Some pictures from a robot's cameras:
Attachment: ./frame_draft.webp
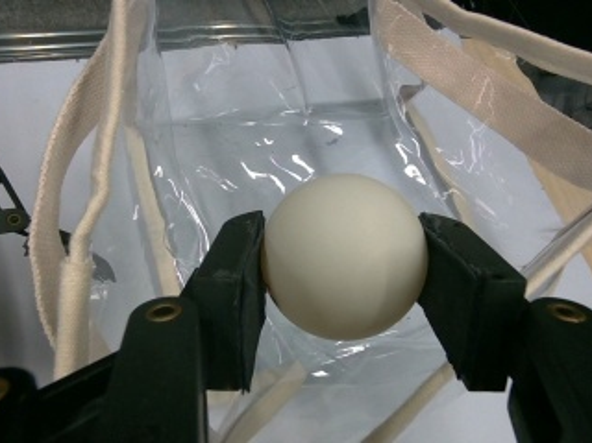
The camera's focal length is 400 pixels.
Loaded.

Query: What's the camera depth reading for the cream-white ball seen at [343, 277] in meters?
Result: 0.081
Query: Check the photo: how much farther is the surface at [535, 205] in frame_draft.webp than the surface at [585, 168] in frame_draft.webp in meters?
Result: 0.178
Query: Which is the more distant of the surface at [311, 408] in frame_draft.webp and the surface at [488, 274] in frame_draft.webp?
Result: surface at [311, 408] in frame_draft.webp
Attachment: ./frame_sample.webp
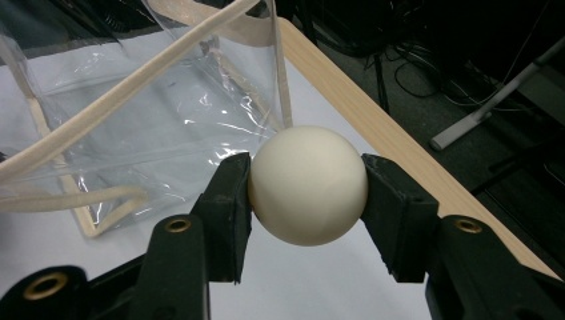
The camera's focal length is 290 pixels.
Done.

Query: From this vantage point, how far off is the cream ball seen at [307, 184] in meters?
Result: 0.081
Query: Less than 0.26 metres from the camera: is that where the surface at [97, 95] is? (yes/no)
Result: No
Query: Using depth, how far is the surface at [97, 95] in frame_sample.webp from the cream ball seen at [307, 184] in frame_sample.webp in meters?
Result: 0.383
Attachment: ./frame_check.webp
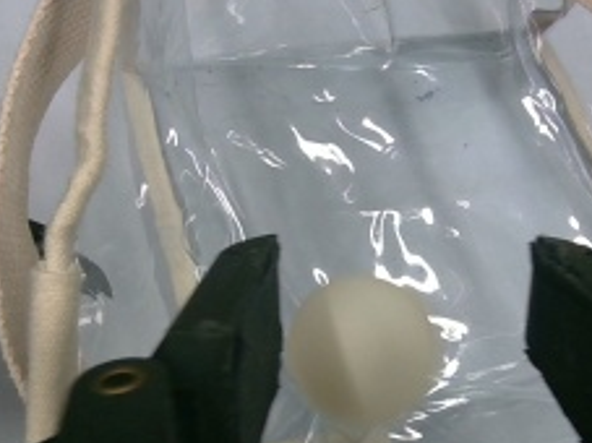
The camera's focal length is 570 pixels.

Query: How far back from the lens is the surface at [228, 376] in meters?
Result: 0.071
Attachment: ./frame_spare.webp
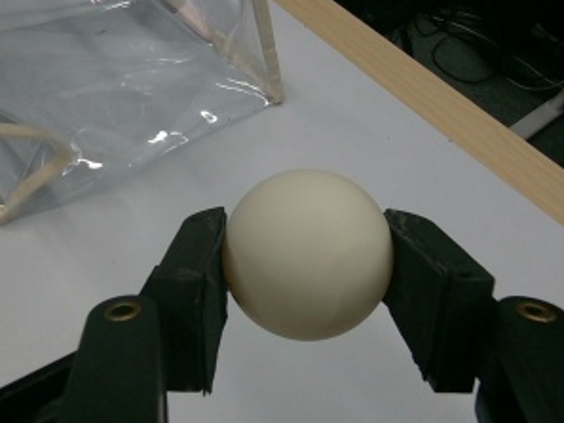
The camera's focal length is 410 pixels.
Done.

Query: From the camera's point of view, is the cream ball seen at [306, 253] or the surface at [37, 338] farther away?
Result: surface at [37, 338]
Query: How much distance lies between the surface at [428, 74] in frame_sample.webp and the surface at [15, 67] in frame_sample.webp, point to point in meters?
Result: 1.769
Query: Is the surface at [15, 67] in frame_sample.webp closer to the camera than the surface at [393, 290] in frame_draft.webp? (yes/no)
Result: No
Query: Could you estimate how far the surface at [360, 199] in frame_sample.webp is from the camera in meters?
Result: 0.086
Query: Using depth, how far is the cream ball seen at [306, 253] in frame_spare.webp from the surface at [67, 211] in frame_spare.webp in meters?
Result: 0.251
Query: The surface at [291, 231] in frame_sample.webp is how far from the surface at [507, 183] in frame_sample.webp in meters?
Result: 1.543
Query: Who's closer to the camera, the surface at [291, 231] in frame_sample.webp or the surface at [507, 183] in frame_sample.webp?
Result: surface at [291, 231] in frame_sample.webp
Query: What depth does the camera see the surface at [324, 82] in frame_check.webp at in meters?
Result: 0.314
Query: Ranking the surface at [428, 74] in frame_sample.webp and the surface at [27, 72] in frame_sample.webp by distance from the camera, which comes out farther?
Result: surface at [428, 74] in frame_sample.webp
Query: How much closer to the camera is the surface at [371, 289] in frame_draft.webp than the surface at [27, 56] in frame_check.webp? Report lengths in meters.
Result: 0.041
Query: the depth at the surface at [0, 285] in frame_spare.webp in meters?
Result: 0.245
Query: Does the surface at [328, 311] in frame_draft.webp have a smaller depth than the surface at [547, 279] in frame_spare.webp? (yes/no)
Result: Yes
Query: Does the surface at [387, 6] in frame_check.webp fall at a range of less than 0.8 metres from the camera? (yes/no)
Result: Yes
